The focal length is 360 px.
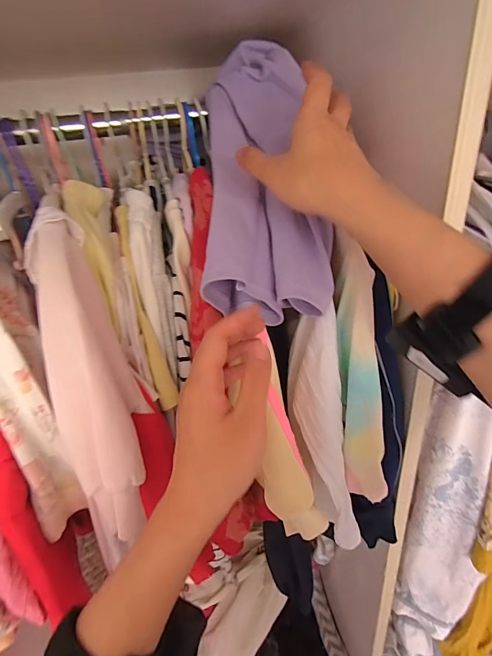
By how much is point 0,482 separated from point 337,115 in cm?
43.4

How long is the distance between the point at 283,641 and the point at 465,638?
347mm

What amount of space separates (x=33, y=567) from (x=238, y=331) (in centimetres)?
30.5

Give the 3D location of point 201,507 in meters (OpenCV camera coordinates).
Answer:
(-0.027, 0.111, 0.224)

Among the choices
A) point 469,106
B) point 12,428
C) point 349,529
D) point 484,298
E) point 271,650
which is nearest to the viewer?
point 484,298

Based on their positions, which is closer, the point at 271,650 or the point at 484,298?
the point at 484,298

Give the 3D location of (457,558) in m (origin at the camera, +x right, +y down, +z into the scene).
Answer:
(0.305, 0.331, 0.518)

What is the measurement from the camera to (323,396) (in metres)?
0.342

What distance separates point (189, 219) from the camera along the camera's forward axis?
1.191ft

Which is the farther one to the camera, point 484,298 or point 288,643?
point 288,643

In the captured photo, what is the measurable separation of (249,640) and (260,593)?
0.082m

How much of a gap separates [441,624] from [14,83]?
3.408 ft

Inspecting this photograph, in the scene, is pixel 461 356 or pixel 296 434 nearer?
pixel 461 356

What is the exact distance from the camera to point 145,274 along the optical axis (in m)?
0.366

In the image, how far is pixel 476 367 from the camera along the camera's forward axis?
217mm

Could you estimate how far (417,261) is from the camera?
219 mm

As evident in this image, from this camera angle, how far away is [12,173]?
39.3 cm

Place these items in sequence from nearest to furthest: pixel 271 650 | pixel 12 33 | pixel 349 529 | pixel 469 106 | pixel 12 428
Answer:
pixel 469 106 < pixel 12 428 < pixel 349 529 < pixel 12 33 < pixel 271 650

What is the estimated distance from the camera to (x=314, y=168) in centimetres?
25.0

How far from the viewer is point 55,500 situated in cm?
37.1

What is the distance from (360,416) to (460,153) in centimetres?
22.7

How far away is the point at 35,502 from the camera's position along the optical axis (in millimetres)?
355

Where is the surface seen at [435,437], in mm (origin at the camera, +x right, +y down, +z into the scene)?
(242, 140, 461)
